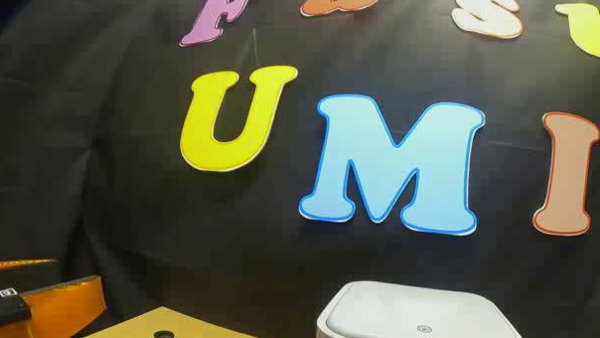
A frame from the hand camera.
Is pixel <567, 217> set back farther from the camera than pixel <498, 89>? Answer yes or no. no
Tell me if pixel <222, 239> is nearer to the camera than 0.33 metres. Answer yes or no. no
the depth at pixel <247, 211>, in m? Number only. 0.686
